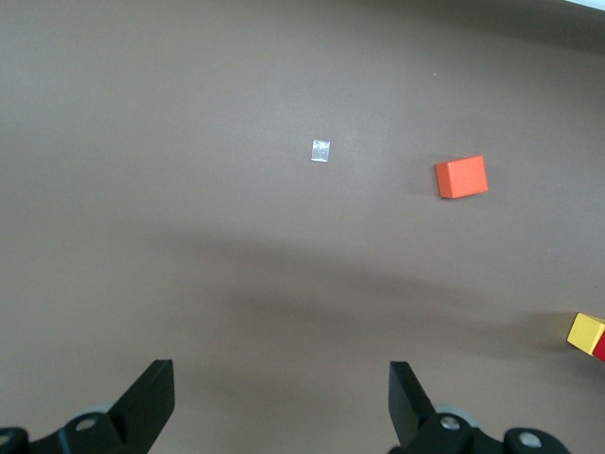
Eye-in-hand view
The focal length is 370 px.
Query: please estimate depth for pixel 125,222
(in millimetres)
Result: 548 millimetres
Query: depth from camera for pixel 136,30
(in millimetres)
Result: 513 millimetres
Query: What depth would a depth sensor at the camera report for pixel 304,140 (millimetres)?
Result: 532 millimetres
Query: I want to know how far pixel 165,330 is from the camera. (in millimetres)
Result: 569 millimetres
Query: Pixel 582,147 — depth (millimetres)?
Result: 531 millimetres
